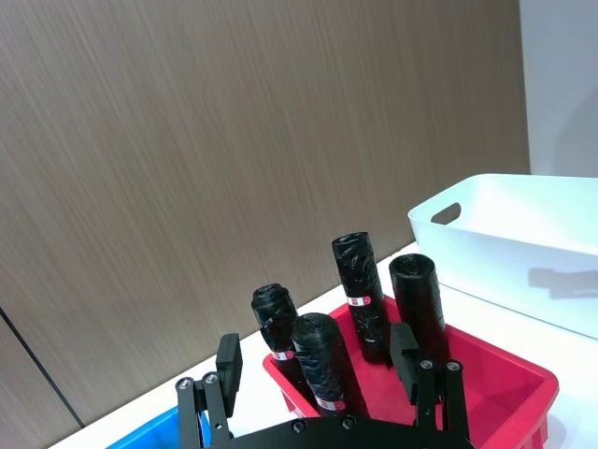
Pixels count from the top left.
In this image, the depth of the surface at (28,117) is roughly 43 cm.
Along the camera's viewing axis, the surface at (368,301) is 44 cm out.
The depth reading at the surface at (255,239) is 59 cm.
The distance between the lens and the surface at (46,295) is 47 cm.
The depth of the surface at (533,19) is 74 cm.
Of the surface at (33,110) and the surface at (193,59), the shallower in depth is the surface at (33,110).
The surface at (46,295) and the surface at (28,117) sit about 22 cm from each other.
